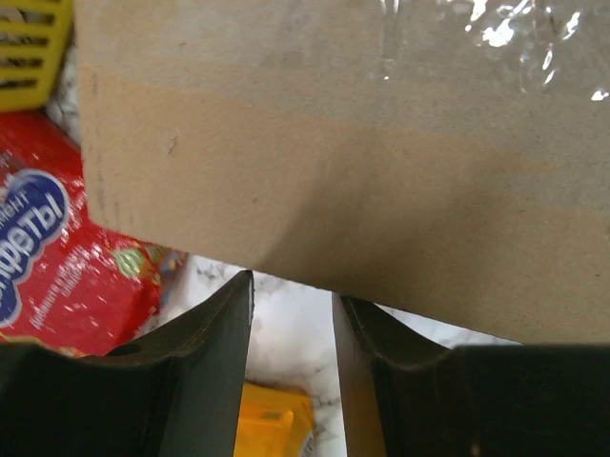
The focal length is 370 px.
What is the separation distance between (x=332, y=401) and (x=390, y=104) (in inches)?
8.48

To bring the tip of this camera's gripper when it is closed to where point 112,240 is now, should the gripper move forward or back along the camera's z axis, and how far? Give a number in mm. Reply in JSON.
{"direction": "forward", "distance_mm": 89}

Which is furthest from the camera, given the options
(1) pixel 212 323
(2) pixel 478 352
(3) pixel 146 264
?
(3) pixel 146 264

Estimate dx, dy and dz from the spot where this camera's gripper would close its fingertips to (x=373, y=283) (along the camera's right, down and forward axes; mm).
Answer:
(27, -3, -32)

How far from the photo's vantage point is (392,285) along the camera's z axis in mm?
115

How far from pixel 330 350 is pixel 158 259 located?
0.126 metres

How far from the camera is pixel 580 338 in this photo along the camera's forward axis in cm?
10.4

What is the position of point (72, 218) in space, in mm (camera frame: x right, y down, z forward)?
(-153, -10, 242)

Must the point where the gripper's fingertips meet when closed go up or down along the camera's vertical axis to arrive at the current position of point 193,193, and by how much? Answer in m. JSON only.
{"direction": "up", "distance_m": 0.032}

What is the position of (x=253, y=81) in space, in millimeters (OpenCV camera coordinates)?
(-16, -44, 108)

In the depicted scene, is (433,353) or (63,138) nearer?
(433,353)

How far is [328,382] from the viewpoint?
0.251 meters

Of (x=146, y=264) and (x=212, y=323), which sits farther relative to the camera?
(x=146, y=264)

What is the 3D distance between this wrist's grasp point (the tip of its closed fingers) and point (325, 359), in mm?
118

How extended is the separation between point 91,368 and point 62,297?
0.835ft

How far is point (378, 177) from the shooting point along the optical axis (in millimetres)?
106

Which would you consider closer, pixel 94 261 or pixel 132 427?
pixel 132 427

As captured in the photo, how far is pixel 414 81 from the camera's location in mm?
95

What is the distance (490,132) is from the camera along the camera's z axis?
95 millimetres

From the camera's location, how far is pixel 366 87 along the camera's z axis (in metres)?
0.099

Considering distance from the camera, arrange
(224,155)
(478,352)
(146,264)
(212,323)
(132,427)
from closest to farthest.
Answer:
1. (478,352)
2. (132,427)
3. (212,323)
4. (224,155)
5. (146,264)

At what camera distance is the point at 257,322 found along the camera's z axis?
0.257 metres

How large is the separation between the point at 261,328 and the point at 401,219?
0.176 meters

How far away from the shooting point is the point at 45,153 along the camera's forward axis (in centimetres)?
24.7

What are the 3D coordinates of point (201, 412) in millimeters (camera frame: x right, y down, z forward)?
(-22, 37, 77)

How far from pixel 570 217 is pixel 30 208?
0.294 m

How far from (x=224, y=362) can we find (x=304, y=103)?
0.243ft
